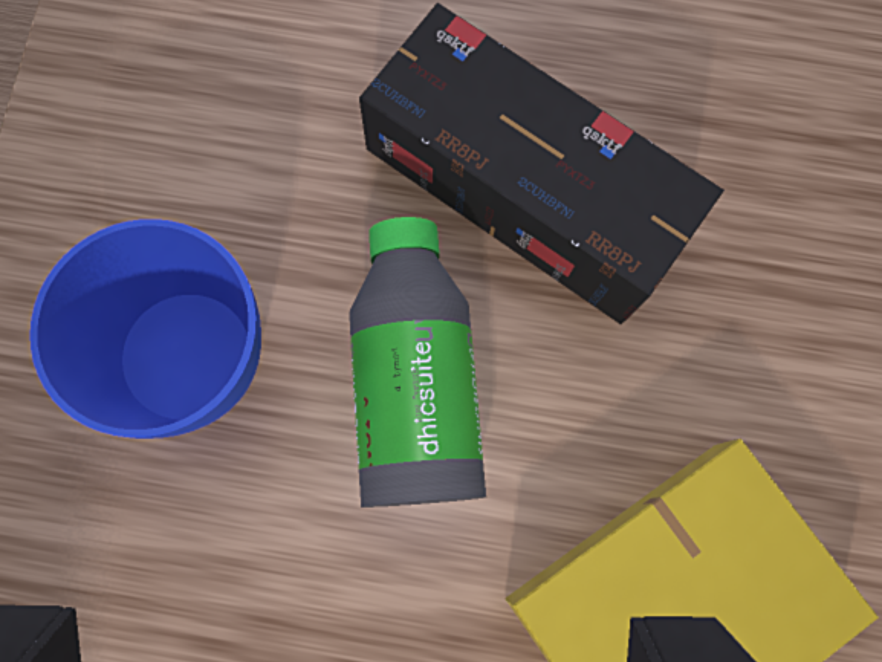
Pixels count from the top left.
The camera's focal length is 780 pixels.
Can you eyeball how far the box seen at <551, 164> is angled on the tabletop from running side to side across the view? About 36 deg
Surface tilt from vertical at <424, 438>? About 86 deg
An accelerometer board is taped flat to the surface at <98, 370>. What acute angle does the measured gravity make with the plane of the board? About 15 deg
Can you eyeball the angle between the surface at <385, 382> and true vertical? About 64 deg
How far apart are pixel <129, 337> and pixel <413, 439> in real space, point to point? About 5.8in
